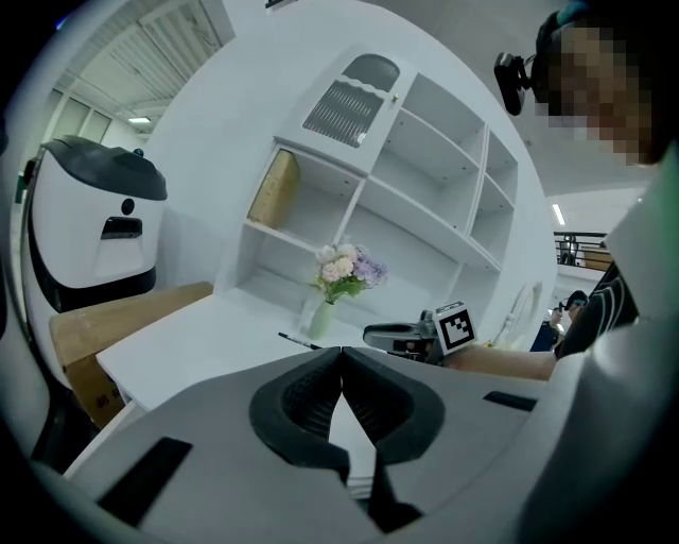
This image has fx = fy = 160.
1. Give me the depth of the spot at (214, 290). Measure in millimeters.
427 millimeters
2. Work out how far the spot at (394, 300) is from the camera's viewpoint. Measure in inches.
30.7 inches
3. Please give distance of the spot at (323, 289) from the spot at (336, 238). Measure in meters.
0.149 meters
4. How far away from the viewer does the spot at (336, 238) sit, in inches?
17.7 inches
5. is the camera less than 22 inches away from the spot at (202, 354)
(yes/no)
yes
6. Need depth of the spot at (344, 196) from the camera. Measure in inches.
23.6 inches
